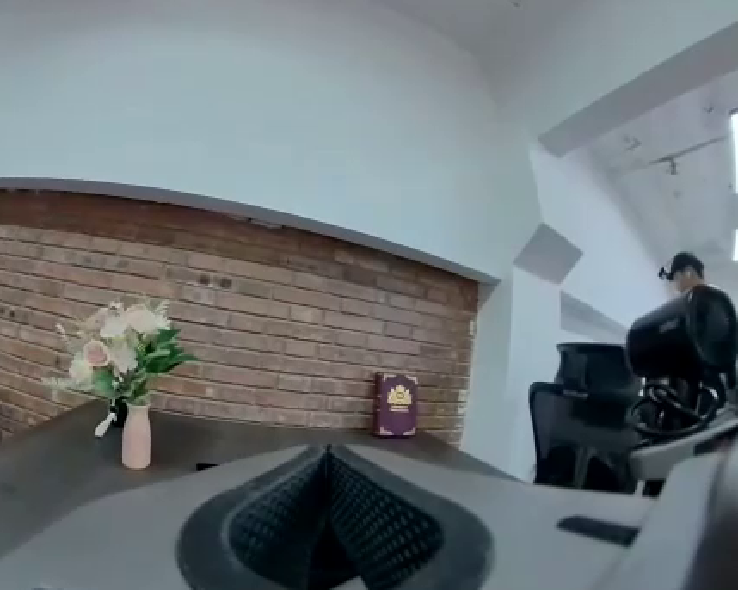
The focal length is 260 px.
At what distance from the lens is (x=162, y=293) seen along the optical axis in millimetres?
662

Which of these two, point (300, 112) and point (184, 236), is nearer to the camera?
point (184, 236)

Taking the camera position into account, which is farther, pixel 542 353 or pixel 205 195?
pixel 542 353

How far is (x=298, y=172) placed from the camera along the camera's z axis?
2.523ft

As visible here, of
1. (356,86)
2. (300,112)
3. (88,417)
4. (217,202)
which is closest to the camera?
(88,417)

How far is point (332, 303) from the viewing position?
2.979 feet

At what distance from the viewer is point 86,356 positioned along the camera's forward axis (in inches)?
9.00

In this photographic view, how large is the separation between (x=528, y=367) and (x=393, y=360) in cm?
60.1

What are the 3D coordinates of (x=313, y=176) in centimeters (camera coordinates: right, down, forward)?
(-16.8, -38.7, 79.0)

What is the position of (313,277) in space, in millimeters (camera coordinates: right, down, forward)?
(-191, -62, 891)

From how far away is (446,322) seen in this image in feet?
3.662

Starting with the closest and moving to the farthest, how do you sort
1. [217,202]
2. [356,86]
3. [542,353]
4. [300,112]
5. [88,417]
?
[88,417]
[217,202]
[300,112]
[356,86]
[542,353]

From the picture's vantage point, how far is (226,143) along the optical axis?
67.9 cm

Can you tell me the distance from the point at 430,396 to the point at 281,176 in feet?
3.266

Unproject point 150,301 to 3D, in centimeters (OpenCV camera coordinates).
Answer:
(-68.4, 1.1, 64.1)

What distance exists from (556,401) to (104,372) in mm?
1253

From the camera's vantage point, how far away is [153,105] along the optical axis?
0.582 metres

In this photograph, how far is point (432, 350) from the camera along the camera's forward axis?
106.6cm

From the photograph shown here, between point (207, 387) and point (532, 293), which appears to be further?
point (532, 293)

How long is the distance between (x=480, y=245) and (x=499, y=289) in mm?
215

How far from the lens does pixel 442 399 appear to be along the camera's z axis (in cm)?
105.7

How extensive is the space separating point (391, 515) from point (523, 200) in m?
1.266

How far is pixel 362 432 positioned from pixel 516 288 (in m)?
0.859
